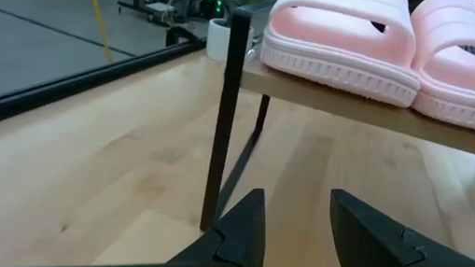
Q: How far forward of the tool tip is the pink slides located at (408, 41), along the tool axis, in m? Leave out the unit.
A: 0.094
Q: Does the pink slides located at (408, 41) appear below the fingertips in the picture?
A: No
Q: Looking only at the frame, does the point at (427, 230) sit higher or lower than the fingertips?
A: Lower
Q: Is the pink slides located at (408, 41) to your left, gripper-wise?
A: No
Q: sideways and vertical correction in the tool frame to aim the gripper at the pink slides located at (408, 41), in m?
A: right 0.072 and up 0.053
